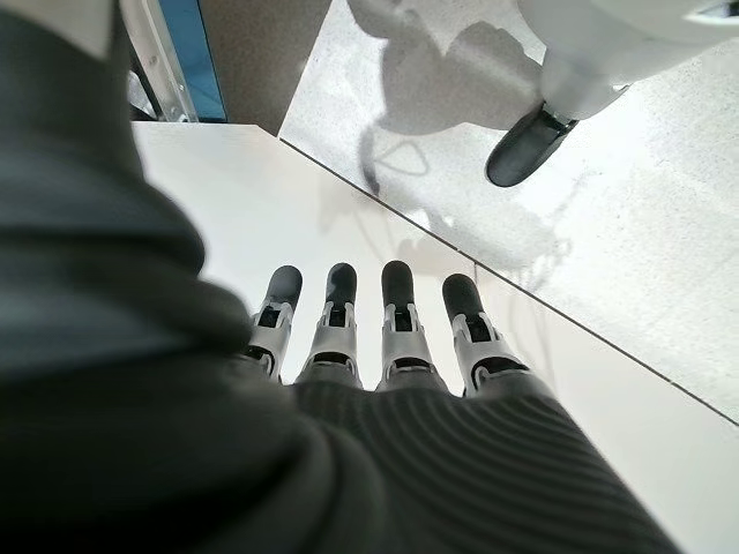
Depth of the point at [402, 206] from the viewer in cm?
60.7 cm
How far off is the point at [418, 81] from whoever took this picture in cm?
52.6 cm
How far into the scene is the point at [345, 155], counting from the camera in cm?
60.5 cm
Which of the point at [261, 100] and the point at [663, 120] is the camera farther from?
the point at [261, 100]
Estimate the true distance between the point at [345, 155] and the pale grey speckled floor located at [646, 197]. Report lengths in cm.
46.0 cm
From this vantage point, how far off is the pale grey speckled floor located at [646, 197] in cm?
49.8 cm
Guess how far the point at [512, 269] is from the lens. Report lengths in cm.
58.5 cm
